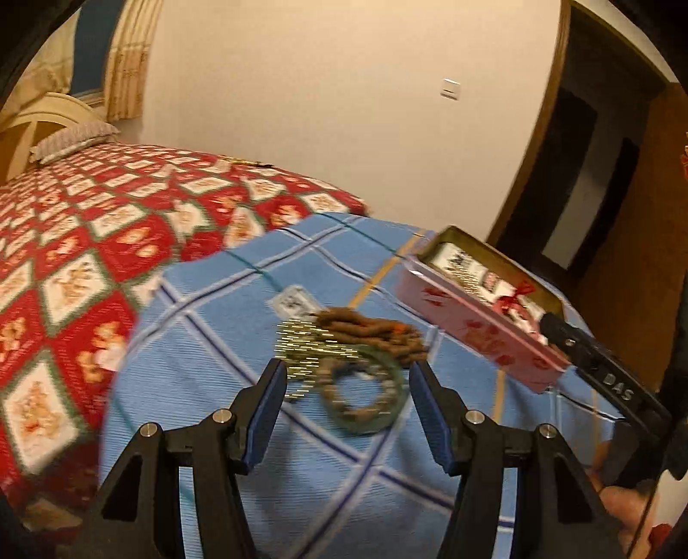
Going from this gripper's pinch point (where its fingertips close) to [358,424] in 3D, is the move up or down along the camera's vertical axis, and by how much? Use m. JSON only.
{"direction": "down", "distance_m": 0.039}

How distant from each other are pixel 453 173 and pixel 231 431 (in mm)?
1351

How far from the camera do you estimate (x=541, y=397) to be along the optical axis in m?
0.196

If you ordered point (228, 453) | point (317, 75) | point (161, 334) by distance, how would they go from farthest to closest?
point (317, 75) > point (161, 334) > point (228, 453)

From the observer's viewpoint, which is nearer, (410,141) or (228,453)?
(228,453)

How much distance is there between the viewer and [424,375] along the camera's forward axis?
10.2cm

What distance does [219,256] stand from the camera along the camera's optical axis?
0.209 m

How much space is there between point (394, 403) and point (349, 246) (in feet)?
0.623

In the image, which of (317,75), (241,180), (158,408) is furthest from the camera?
(317,75)

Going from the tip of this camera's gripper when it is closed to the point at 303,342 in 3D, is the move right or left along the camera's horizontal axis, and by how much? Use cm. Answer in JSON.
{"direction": "left", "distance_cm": 2.8}

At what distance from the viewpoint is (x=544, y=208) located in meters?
2.102

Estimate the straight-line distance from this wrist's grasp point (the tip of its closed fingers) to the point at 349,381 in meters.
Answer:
0.049

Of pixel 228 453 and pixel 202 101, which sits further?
pixel 202 101

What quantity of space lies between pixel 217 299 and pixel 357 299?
122 mm

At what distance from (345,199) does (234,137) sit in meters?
1.468

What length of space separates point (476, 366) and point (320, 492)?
0.561 ft

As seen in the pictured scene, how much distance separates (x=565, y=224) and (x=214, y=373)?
3.249m

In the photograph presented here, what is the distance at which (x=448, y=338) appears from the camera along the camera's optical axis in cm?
23.4

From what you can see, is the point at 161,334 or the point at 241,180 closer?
the point at 161,334

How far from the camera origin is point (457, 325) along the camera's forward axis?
0.755 ft

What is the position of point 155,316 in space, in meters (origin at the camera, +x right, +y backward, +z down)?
(-0.134, -0.150, 0.014)

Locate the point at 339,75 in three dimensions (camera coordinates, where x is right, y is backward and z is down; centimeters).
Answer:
(-3.7, -101.6, -114.2)

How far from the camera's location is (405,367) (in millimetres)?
189

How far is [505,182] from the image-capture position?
1028 mm

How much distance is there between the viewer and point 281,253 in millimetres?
245

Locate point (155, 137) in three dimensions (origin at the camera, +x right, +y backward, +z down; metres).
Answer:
(-1.497, -1.373, -1.246)

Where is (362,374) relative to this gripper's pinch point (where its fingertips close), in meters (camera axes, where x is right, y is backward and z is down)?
(0.011, -0.050, 0.020)
